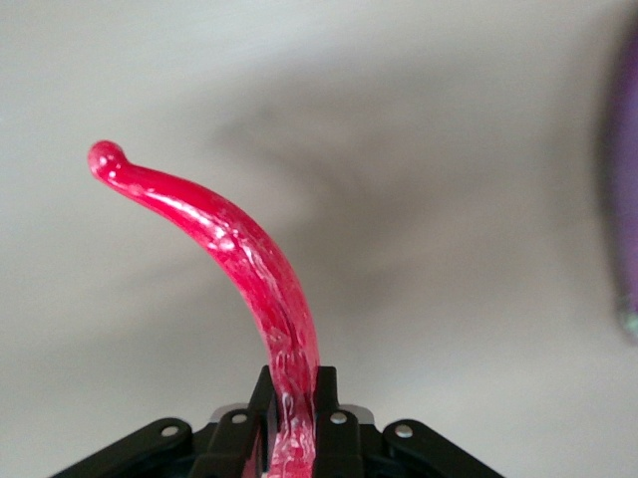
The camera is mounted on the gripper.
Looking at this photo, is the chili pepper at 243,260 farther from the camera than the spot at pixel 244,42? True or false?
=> false
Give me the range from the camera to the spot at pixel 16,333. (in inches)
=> 9.8 inches
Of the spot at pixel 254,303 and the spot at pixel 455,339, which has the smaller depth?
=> the spot at pixel 254,303
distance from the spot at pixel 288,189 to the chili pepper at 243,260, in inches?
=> 3.9 inches
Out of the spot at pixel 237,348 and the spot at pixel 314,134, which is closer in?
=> the spot at pixel 314,134
